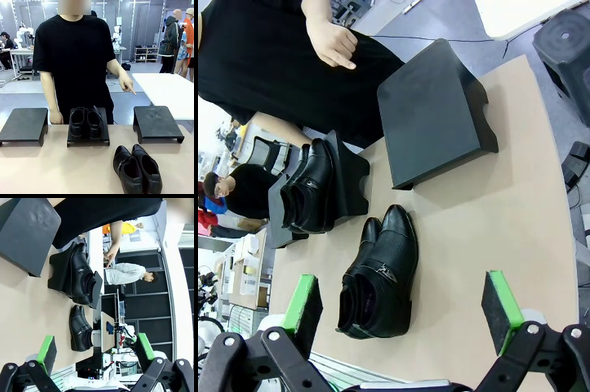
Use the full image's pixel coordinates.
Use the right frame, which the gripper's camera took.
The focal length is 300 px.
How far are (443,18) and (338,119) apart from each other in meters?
1.976

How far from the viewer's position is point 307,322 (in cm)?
11.1

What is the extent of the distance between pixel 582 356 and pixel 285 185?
78.5 cm

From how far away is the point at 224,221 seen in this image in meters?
4.836

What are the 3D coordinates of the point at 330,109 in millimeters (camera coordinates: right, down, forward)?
(-189, -258, 838)

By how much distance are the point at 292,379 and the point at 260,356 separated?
20 mm

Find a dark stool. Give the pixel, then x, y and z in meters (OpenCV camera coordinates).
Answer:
(573,49), at (0.665, -0.544, 0.857)

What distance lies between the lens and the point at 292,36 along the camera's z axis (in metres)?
0.672

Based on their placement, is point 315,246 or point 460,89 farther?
point 315,246

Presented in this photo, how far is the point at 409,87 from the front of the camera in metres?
0.581

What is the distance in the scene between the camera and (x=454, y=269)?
503mm

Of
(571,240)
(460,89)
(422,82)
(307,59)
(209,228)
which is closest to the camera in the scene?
(571,240)

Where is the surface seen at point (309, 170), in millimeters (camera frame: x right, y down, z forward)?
(-222, -66, 754)

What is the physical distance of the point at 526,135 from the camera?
0.462 metres

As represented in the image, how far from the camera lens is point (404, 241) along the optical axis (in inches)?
22.80

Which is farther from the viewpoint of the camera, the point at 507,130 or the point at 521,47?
the point at 521,47

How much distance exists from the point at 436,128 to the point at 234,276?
2550 millimetres

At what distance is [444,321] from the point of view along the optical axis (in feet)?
1.581
